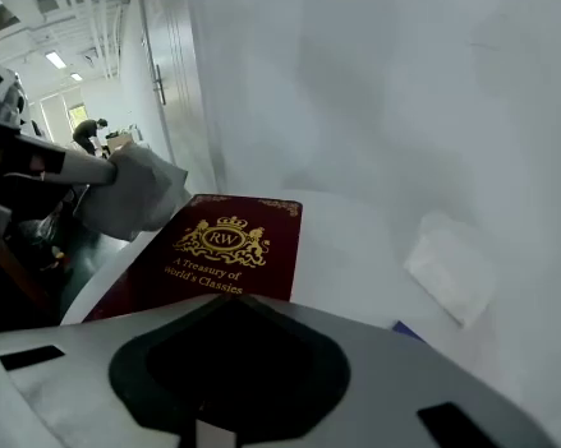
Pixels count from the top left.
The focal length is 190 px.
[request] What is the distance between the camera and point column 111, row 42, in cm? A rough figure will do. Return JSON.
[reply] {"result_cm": 167}
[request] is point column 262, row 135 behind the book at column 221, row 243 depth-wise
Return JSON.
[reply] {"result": true}
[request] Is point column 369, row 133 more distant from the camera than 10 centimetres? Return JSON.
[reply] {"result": true}
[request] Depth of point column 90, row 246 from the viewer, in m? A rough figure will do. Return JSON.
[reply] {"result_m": 1.02}
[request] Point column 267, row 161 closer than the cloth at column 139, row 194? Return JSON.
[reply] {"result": false}
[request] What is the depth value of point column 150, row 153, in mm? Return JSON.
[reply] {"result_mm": 177}
